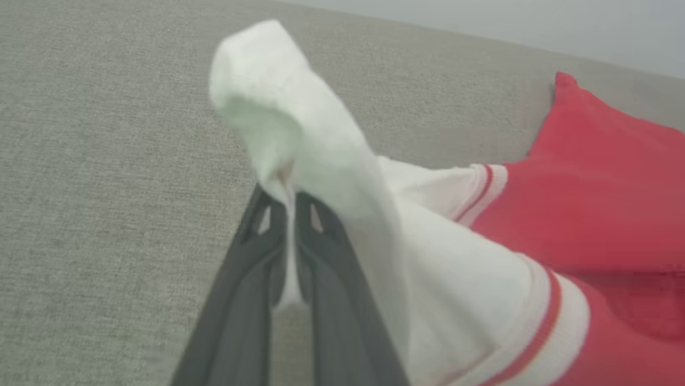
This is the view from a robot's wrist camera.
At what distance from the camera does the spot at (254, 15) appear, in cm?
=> Around 35.6 centimetres.
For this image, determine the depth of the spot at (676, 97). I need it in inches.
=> Around 17.3 inches.
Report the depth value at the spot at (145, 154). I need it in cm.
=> Around 21.1 centimetres.
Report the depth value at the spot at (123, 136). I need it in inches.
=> Around 8.5 inches.
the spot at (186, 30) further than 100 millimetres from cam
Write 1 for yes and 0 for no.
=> 1
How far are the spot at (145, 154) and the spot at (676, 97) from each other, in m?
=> Around 0.512 metres.
